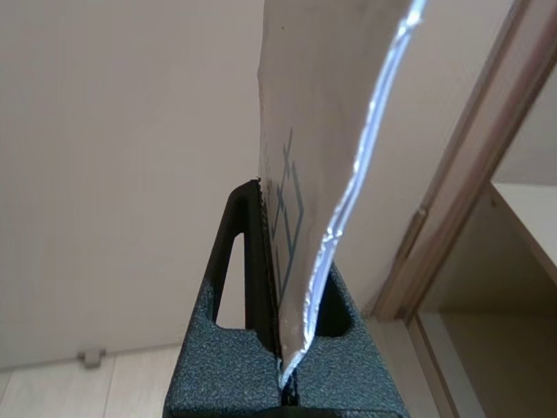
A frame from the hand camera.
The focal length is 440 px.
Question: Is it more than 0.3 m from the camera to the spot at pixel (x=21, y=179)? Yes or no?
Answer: yes

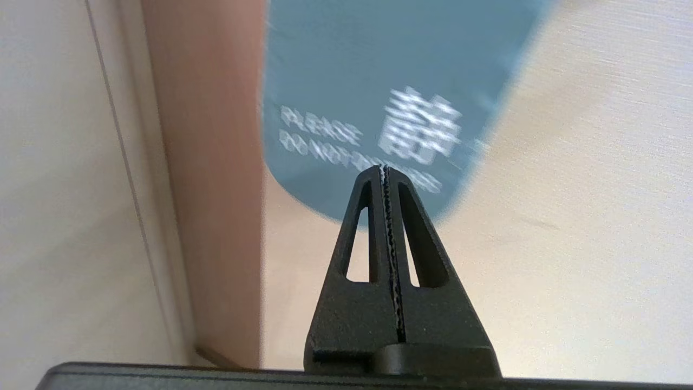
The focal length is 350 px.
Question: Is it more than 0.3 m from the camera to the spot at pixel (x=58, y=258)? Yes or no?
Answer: yes

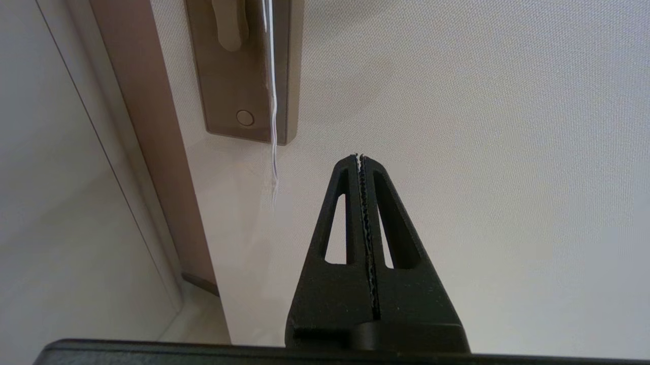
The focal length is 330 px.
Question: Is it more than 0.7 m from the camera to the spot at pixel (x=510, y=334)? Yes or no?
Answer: no

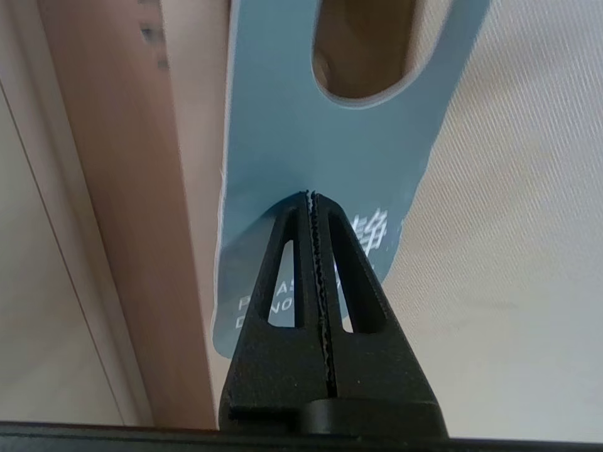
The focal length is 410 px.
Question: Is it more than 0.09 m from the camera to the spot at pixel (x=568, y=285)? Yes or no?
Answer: yes

